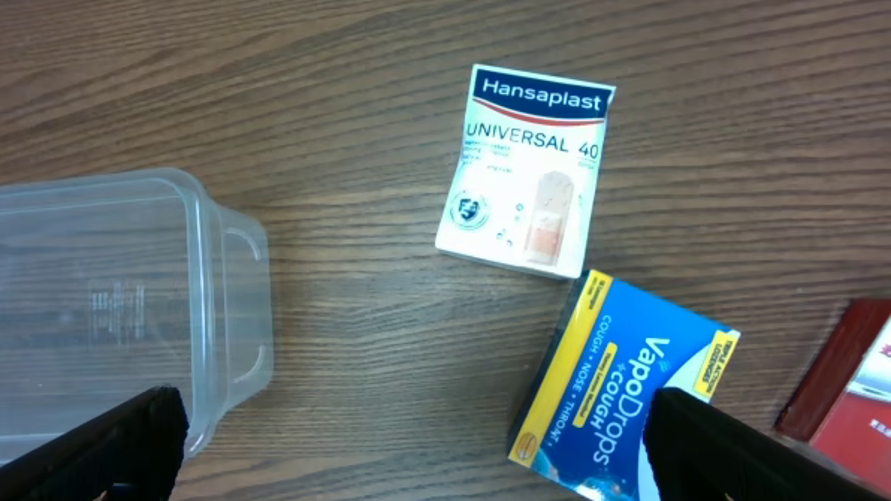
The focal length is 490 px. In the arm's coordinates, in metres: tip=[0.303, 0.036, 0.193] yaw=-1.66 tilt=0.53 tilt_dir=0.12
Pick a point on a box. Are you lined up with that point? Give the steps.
Box: at (633, 346)
Where the gripper would land: (448, 325)
Error right in the picture ~ 0.097 m
Error up in the picture ~ -0.006 m
Picture right, in the arm's axes = (cos(yaw), sin(yaw)) = (cos(-1.66), sin(-1.66)) = (-0.089, -0.996)
Picture up, in the arm's axes = (-sin(yaw), cos(yaw)) = (0.996, -0.089)
Move = error right * picture right + error up * picture up = 0.097 * (-0.089, -0.996) + (-0.006) * (0.996, -0.089) = (-0.015, -0.096) m
Goal = tip + move = (0.303, 0.036) + (-0.015, -0.096) = (0.288, -0.060) m
Distance to move = sqrt((-0.015)**2 + (-0.096)**2) = 0.097 m
Lined up (within 0.02 m)? 0.097 >= 0.02, so no
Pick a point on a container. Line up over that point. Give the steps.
Container: at (102, 271)
Where the gripper would land: (448, 325)
Error right in the picture ~ -0.237 m
Error up in the picture ~ 0.030 m
Picture right, in the arm's axes = (cos(yaw), sin(yaw)) = (cos(-1.66), sin(-1.66)) = (-0.089, -0.996)
Picture up, in the arm's axes = (-sin(yaw), cos(yaw)) = (0.996, -0.089)
Move = error right * picture right + error up * picture up = -0.237 * (-0.089, -0.996) + 0.030 * (0.996, -0.089) = (0.051, 0.233) m
Goal = tip + move = (0.303, 0.036) + (0.051, 0.233) = (0.354, 0.269) m
Distance to move = sqrt(0.051**2 + 0.233**2) = 0.239 m
Lined up to begin with (within 0.02 m)? 0.239 >= 0.02, so no
